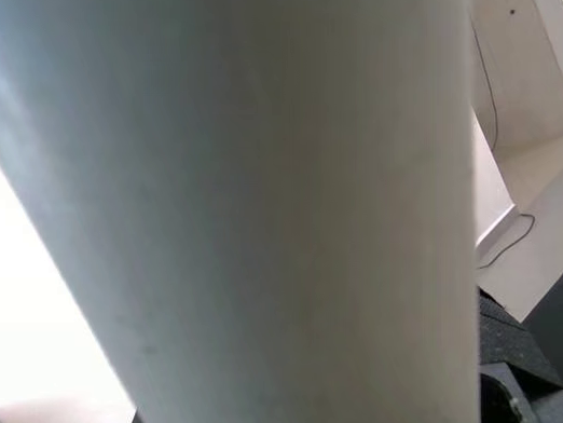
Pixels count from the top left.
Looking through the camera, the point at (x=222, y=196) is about 43 mm away.
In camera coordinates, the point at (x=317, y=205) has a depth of 45 mm.
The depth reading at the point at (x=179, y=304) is 49 mm.
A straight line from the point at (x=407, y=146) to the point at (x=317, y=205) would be 11 mm long.
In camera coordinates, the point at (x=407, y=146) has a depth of 45 mm.
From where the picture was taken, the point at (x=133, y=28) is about 38 mm away.
